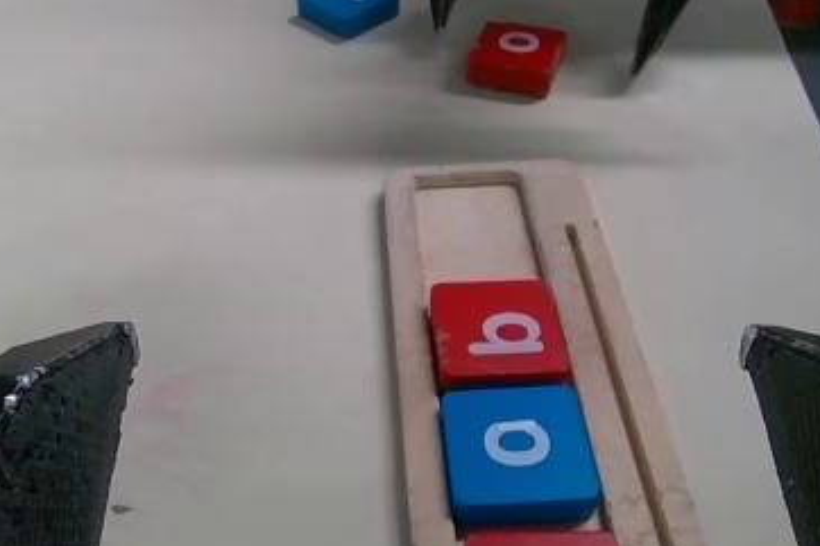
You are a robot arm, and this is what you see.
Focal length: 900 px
Question: How broad is the blue block at <519, 447>? In cm, please. Format: JSON
Answer: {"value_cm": 3}

Question: The wooden tray at <499, 220> from the blue block at <519, 447>, distance? In cm, please. Format: JSON
Answer: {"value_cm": 9}

